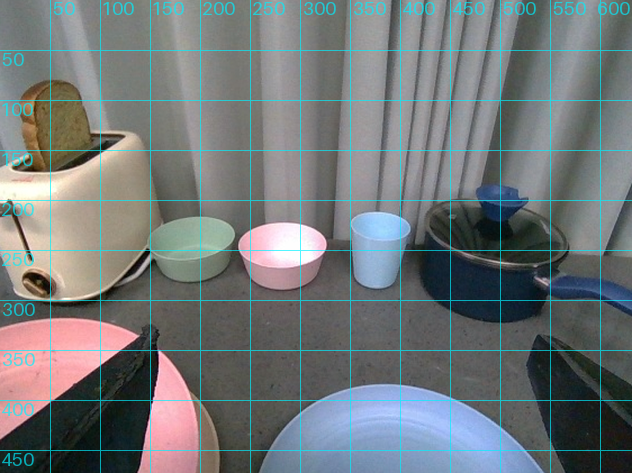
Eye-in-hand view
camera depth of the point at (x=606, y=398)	79 millimetres.
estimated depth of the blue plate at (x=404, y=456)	368 millimetres.
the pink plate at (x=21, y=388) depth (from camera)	366 millimetres.
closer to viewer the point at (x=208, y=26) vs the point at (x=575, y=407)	The point at (x=575, y=407).
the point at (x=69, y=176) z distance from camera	480 millimetres.
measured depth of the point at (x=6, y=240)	482 millimetres.
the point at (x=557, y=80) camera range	553 millimetres.
